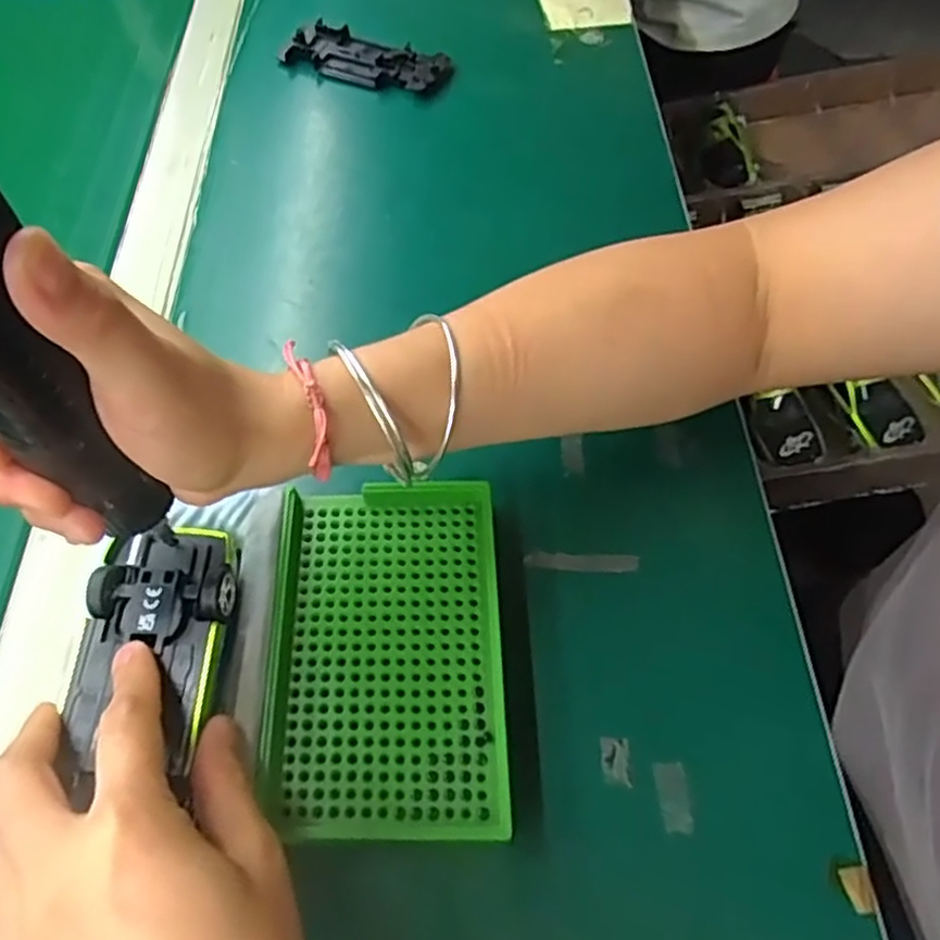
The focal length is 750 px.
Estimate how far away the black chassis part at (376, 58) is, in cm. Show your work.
Edges: (290, 39), (446, 84)
Physical size ≈ 11.7 cm
Apparent size = √((446 − 290)² + (84 − 39)²) = 162 px
Depth = focal length × physical size ÷ apparent size = 750 × 11.7 ÷ 162 = 54.2 cm
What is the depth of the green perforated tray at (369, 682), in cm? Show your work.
Edges: (383, 484), (383, 841)
Physical size ≈ 14.6 cm
Apparent size = 841 − 484 = 357 px
Depth = focal length × physical size ÷ apparent size = 750 × 14.6 ÷ 357 = 30.7 cm
